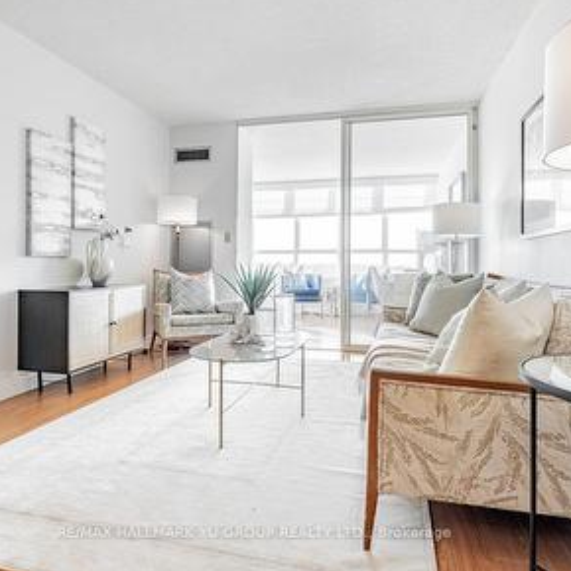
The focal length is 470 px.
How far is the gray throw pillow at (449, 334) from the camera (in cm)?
216.8
